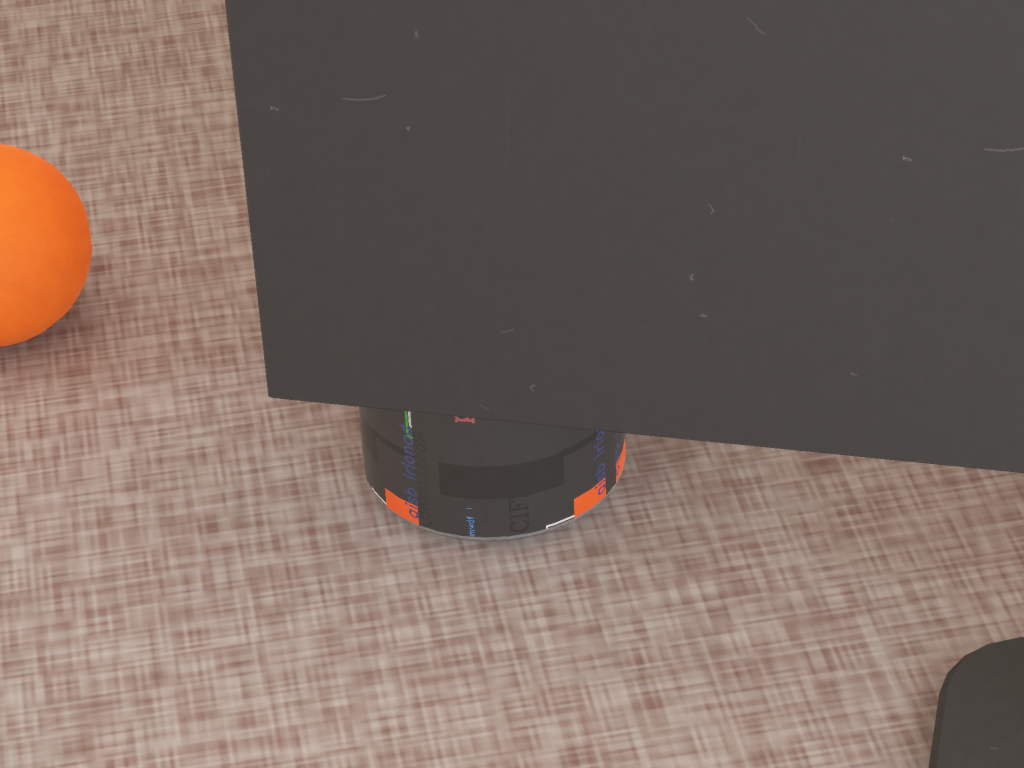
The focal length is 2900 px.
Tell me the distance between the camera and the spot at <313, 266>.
0.612 metres
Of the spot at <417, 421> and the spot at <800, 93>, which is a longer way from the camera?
the spot at <417, 421>
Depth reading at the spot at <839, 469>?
0.817 metres
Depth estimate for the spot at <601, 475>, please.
0.797 metres
